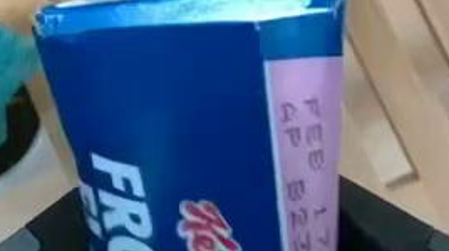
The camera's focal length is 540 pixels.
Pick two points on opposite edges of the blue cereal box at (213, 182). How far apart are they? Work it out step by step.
True size ≈ 3.0 cm
Edges: (81, 185), (336, 181)
Size in the image = √((336 - 81)² + (185 - 181)²) = 255 px
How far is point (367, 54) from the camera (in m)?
0.182
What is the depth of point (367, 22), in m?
0.182
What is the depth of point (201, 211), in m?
0.061
